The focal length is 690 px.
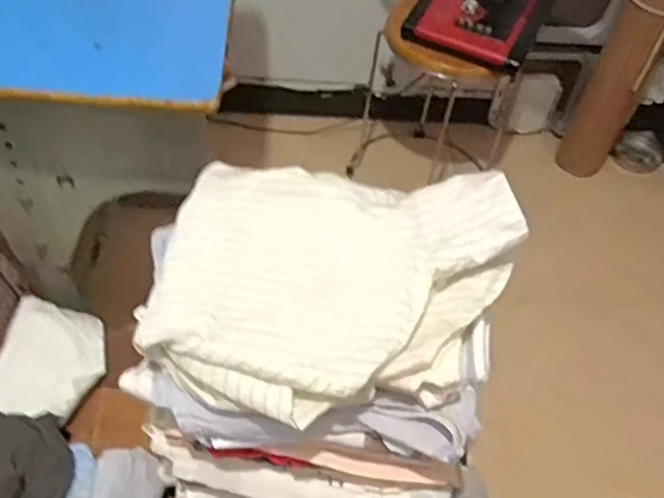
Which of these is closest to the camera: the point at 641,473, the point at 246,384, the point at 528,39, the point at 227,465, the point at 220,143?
the point at 246,384

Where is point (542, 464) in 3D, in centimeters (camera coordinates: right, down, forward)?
(45.4, 46.4, 148.3)

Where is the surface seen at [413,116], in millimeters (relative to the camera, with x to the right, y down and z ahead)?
(230, -374, 1946)

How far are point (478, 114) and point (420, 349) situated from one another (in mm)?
1475

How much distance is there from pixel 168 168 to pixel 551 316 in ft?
3.41

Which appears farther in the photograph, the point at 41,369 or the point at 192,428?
the point at 41,369

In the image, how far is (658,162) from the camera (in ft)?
6.72

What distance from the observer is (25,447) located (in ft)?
2.40

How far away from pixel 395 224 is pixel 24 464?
0.46 metres

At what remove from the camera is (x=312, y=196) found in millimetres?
655

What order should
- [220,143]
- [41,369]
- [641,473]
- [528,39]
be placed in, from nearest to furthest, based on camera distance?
[41,369], [641,473], [528,39], [220,143]

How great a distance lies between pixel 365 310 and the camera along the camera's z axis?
1.960 ft

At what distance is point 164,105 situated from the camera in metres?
0.74

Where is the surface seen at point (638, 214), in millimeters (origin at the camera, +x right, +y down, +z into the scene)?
(851, -96, 1915)

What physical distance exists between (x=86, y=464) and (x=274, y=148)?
1343 millimetres

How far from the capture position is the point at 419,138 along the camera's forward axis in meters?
1.98

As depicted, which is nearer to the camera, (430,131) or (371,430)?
(371,430)

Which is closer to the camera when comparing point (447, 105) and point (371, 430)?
point (371, 430)

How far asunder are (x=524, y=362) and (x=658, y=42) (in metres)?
0.84

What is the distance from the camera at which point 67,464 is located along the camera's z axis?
76.0 centimetres

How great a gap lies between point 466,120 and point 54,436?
1.47 metres

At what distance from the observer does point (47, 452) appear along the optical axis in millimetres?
745

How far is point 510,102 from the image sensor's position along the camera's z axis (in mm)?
1944
